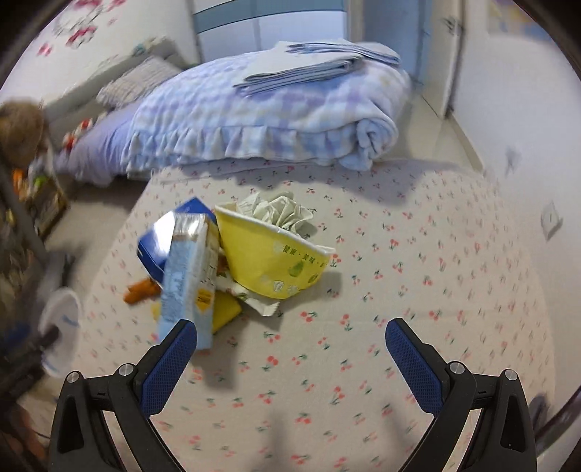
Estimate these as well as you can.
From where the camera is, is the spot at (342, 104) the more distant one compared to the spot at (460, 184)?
No.

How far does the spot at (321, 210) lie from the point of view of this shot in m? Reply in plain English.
Along the camera's viewing axis, the spot at (321, 210) is 0.33 meters out.

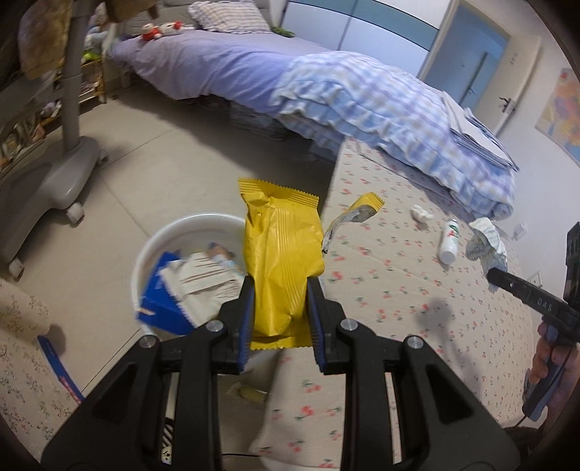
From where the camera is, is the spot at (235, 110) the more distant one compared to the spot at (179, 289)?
Yes.

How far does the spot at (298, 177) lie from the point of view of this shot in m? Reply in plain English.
Along the camera's viewing axis, the spot at (298, 177) is 0.83 meters out.

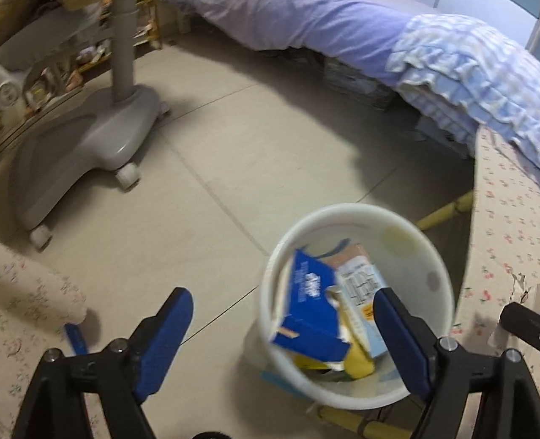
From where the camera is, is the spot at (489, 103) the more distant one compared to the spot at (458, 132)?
No.

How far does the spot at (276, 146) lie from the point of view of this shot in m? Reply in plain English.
Along the camera's viewing axis, the spot at (276, 146) is 0.71 meters out.

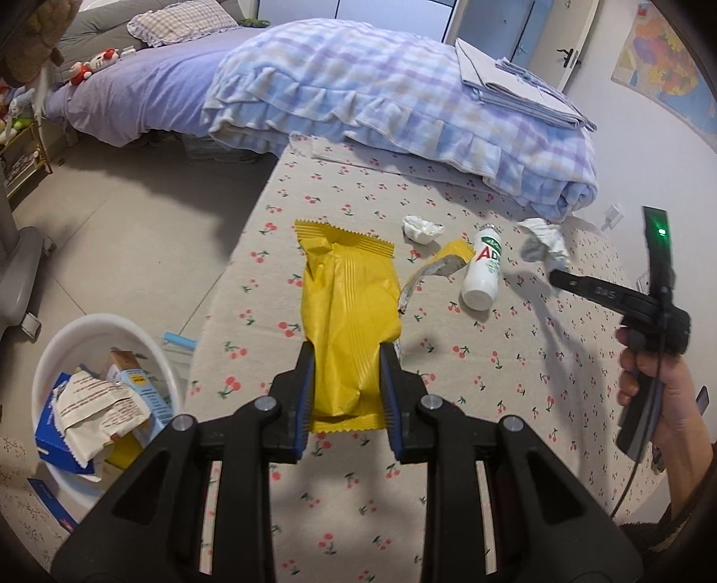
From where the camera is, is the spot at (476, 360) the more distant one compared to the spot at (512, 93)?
No.

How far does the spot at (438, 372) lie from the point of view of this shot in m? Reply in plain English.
Along the camera's viewing axis, the spot at (438, 372) is 0.21 meters out.

